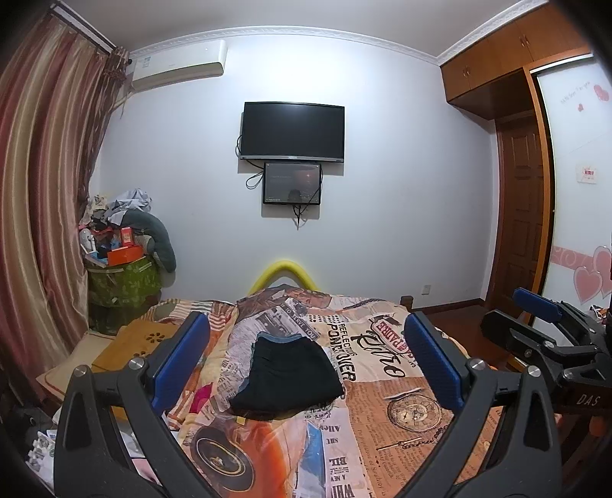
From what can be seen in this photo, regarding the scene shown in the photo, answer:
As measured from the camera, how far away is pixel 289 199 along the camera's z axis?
1.585 metres

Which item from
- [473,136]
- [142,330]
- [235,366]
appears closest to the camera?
[235,366]

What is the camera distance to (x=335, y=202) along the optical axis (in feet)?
5.581

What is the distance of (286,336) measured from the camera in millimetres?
768

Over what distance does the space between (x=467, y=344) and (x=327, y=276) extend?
1.286m

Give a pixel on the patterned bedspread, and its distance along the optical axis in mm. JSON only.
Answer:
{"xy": [382, 390], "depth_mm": 497}

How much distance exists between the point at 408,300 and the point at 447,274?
3.570 ft

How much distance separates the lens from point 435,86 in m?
1.601

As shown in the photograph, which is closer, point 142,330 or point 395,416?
point 395,416

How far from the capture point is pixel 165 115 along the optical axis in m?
1.399

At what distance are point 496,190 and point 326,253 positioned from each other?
1.950 meters

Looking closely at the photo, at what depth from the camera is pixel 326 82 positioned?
151.2 centimetres

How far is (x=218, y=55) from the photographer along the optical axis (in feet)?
4.012

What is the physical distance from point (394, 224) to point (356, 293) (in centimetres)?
64.2

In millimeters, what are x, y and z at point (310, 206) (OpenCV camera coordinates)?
(25, -299, 1686)

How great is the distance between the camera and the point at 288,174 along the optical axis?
1.555 metres

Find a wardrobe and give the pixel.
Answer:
(516, 153)

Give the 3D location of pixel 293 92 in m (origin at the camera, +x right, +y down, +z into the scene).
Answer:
(-0.101, -1.170, 1.504)

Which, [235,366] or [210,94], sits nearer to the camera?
[235,366]
